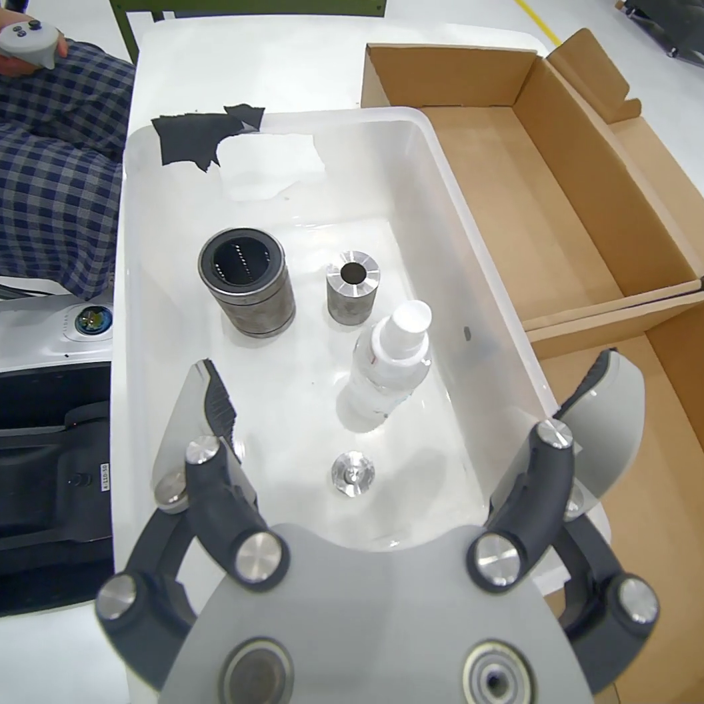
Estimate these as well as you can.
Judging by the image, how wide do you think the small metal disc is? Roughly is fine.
0.03m
